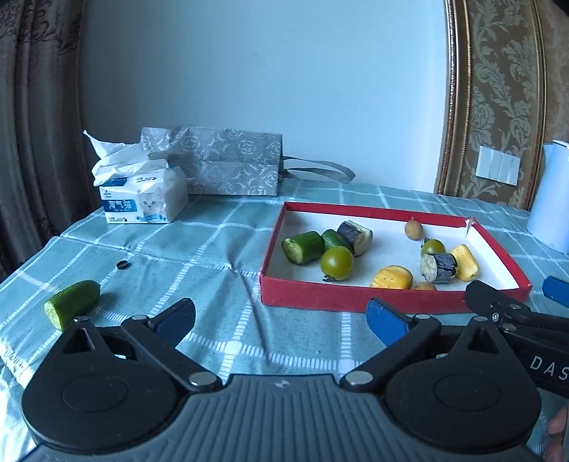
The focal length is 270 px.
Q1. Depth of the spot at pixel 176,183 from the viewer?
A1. 40.8 cm

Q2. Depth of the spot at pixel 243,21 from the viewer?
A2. 58.5 cm

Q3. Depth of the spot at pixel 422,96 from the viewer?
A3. 60.6 cm

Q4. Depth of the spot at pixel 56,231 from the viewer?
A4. 68.2 cm

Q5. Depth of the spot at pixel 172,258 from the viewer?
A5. 31.0 cm

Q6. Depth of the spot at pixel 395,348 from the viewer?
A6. 7.1 cm

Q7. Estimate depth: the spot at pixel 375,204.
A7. 49.1 cm

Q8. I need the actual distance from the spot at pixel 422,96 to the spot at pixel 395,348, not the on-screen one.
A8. 78.4 cm

